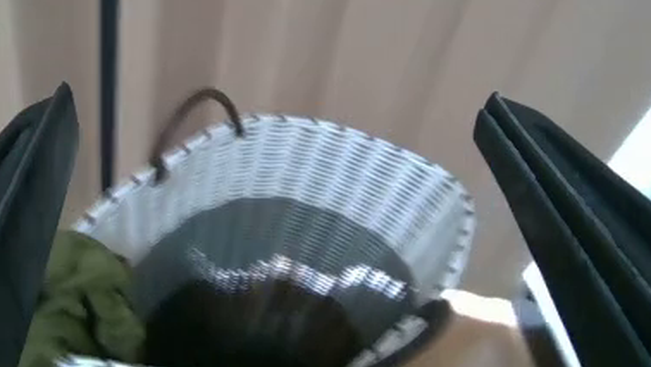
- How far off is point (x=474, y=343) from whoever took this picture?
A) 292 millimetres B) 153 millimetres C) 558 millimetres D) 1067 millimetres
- D) 1067 millimetres
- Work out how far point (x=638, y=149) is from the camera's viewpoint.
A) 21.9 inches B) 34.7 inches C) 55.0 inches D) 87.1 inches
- B) 34.7 inches
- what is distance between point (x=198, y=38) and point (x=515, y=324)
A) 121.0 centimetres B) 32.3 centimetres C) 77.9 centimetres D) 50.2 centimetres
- C) 77.9 centimetres
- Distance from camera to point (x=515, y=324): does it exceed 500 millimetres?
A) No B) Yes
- B) Yes
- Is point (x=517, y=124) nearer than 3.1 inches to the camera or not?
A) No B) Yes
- A) No
